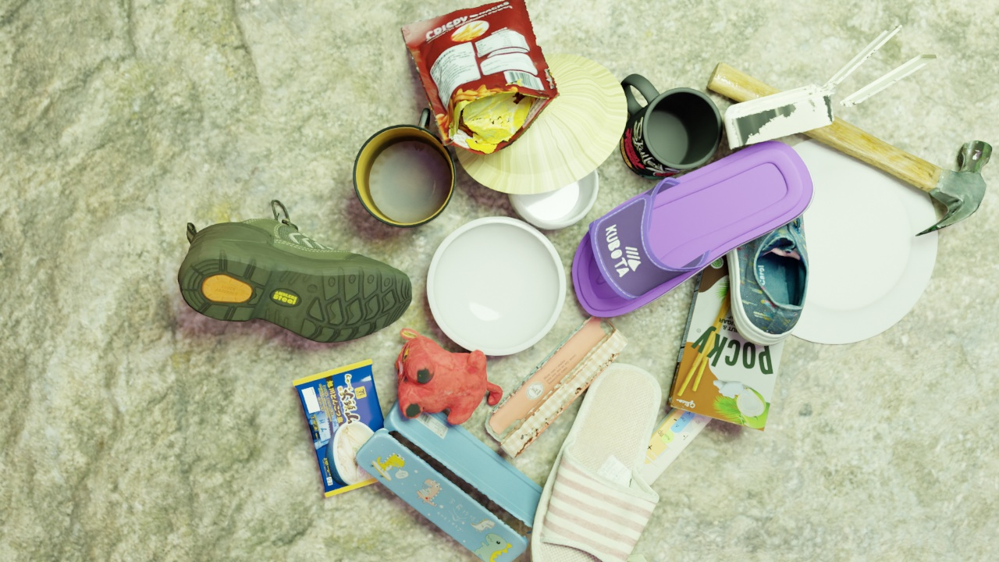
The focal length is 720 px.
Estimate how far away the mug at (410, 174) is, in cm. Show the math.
Edge pixels: (358, 198), (449, 153)
True size across the line of sight ≈ 10.6 cm
Size in pixels = sqrt((449 - 358)^2 + (198 - 153)^2) = 102 px
Distance from the camera = focal length * true size / size in pixels = 720 * 10.6 / 102 = 74.8 cm
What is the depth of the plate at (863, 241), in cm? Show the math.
Edge pixels: (820, 144), (820, 343)
True size across the line of sight ≈ 23.0 cm
Size in pixels = 343 - 144 = 199 px
Distance from the camera = focal length * true size / size in pixels = 720 * 23.0 / 199 = 83.2 cm
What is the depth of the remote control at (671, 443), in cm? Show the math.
Edge pixels: (706, 416), (645, 482)
True size across the line of sight ≈ 10.3 cm
Size in pixels = sqrt((706 - 645)^2 + (482 - 416)^2) = 90 px
Distance from the camera = focal length * true size / size in pixels = 720 * 10.3 / 90 = 82.4 cm
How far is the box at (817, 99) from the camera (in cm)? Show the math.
Edge pixels: (728, 143), (934, 55)
True size across the line of sight ≈ 21.9 cm
Size in pixels = sqrt((934 - 728)^2 + (143 - 55)^2) = 224 px
Distance from the camera = focal length * true size / size in pixels = 720 * 21.9 / 224 = 70.4 cm
